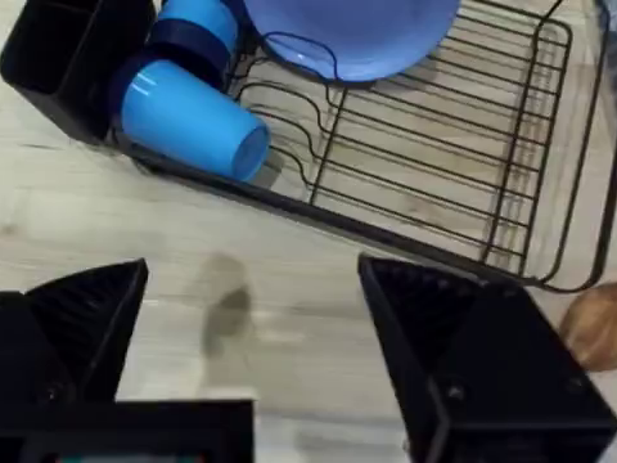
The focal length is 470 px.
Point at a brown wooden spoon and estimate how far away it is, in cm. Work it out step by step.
Pixel: (607, 320)
Edges: (605, 284), (605, 369)
Apparent span = 369 − 284 = 85 px
Real span ≈ 7.3 cm
Depth = focal length × real span ÷ apparent span = 470 × 7.3 ÷ 85 = 40.4 cm
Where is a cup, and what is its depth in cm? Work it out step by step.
Pixel: (176, 116)
Edges: (116, 78), (259, 167)
Apparent span = √((259 − 116)² + (167 − 78)²) = 168 px
Real span ≈ 13.2 cm
Depth = focal length × real span ÷ apparent span = 470 × 13.2 ÷ 168 = 36.9 cm
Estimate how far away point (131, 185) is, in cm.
45.2
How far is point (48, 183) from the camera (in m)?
0.454
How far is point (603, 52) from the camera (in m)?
0.457
